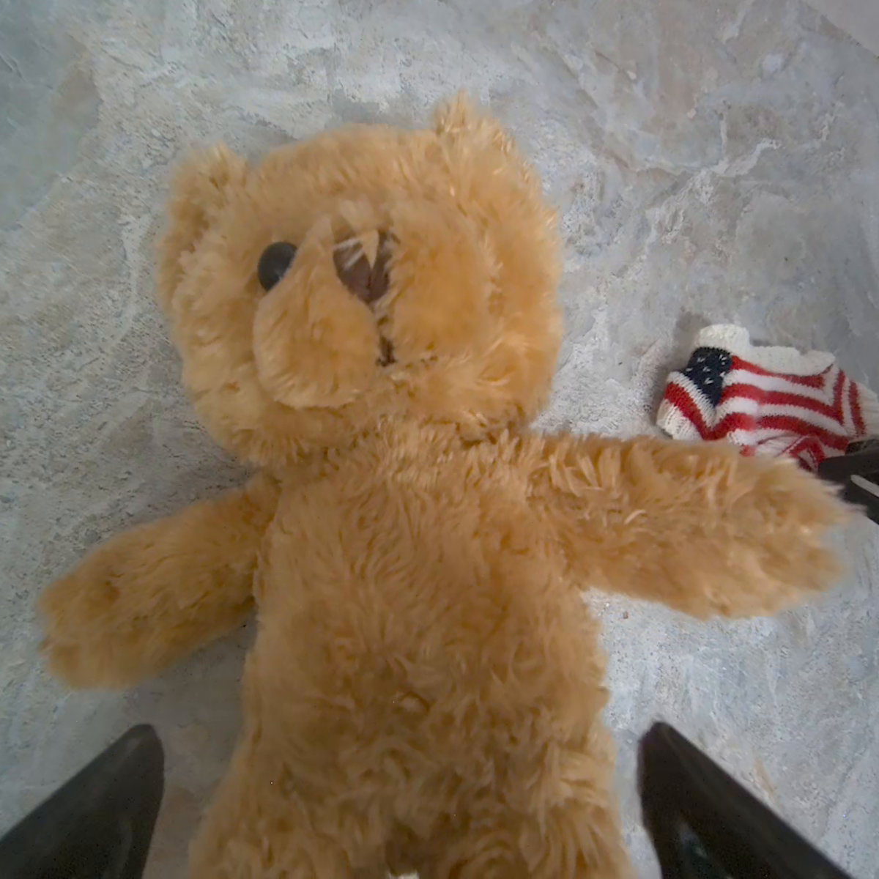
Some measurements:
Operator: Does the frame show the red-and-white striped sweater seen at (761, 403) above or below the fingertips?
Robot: Above.
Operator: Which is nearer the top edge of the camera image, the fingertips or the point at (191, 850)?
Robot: The fingertips.
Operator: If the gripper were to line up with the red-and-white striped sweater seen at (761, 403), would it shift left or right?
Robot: Right.
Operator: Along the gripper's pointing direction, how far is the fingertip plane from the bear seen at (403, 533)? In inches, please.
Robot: 1.6 in.
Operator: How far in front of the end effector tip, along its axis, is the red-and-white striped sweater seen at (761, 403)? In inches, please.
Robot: 8.2 in.
